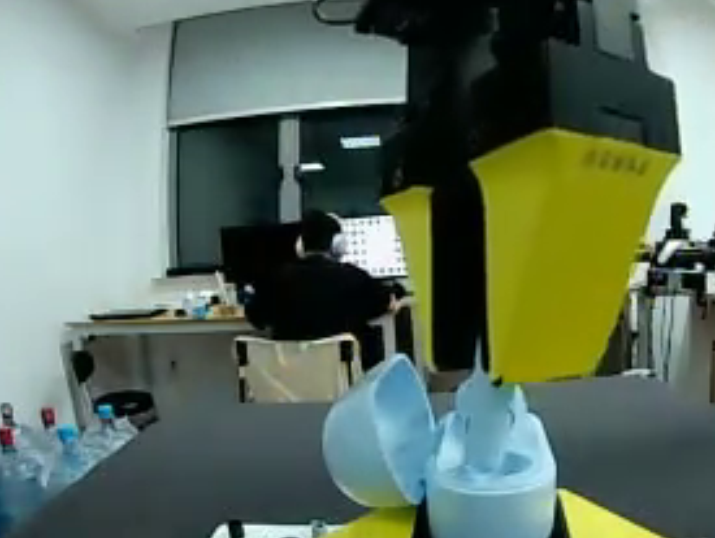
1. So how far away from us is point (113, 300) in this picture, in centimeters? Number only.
300.1
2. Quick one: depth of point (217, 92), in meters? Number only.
3.198
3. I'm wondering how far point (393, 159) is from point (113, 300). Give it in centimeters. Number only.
324.1
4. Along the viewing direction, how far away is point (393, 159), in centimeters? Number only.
11.4
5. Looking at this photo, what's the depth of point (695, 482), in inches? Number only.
13.4
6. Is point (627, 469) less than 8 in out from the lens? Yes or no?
no
